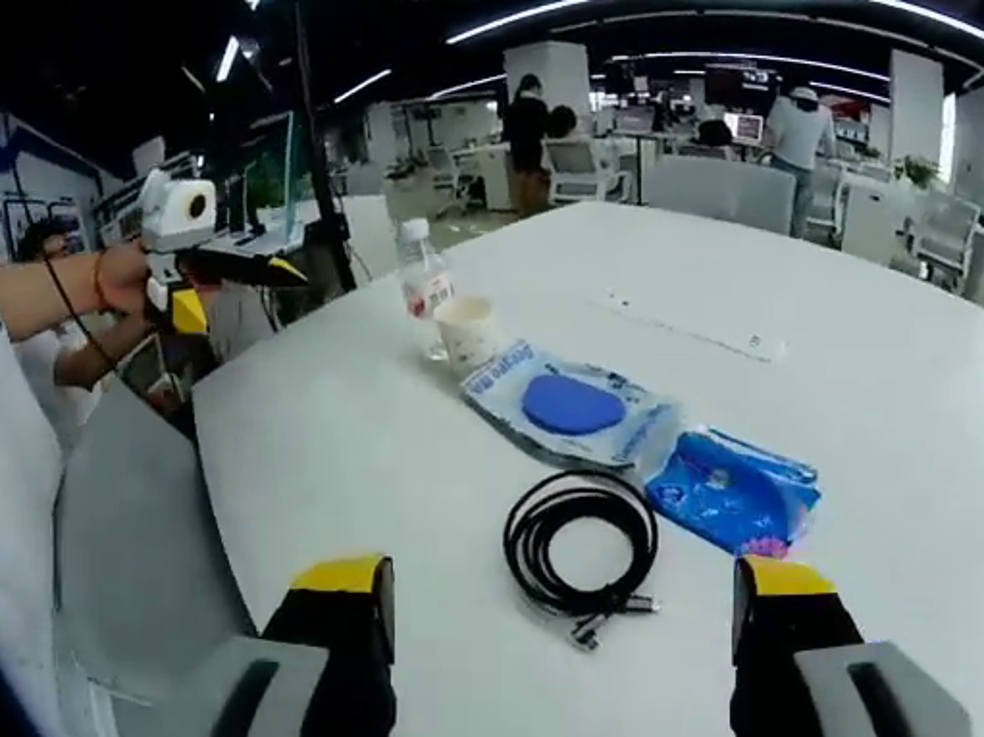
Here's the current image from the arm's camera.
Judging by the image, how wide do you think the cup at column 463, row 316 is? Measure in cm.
5.8 cm.
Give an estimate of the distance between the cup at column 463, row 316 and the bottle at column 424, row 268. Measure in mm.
72 mm.
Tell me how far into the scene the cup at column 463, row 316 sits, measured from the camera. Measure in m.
0.448 m.
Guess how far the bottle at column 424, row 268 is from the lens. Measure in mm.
430 mm.
